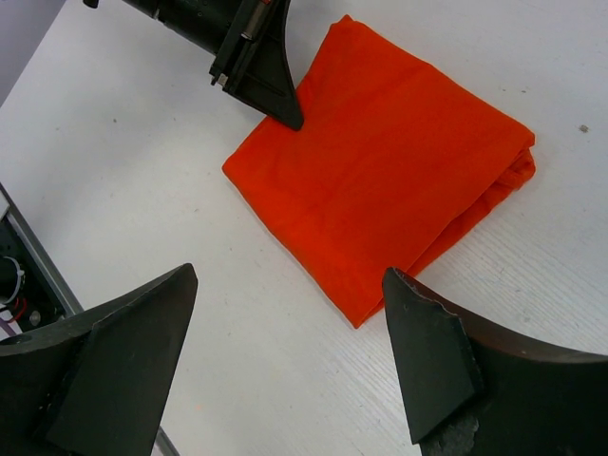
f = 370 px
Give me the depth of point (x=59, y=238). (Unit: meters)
0.52 meters

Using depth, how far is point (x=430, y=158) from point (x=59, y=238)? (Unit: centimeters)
50 centimeters

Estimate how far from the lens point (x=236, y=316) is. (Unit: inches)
15 inches

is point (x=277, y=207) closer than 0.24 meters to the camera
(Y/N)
N

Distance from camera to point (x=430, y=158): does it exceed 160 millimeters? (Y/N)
Y

